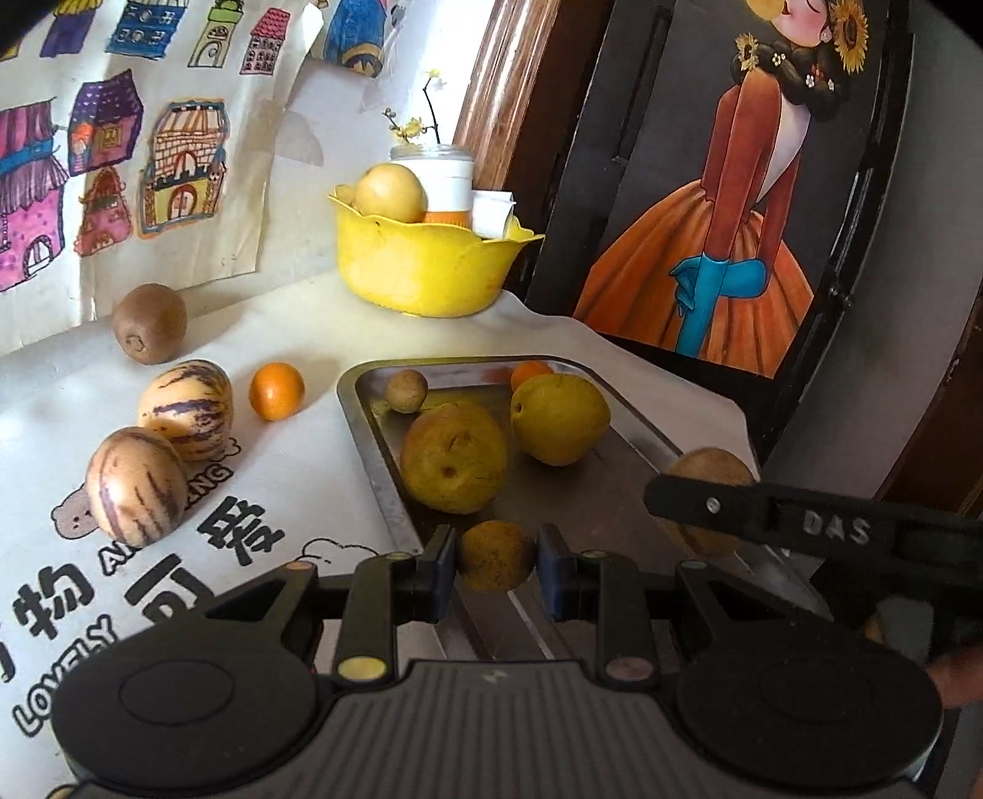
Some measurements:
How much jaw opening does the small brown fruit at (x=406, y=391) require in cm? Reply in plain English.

Close to 2.6 centimetres.

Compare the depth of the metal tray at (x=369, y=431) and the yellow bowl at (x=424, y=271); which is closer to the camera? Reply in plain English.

Should be the metal tray.

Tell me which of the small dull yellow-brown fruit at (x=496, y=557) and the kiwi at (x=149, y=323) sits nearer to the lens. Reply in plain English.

The small dull yellow-brown fruit is closer to the camera.

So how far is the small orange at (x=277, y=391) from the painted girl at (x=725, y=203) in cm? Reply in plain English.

Around 83.5 centimetres.

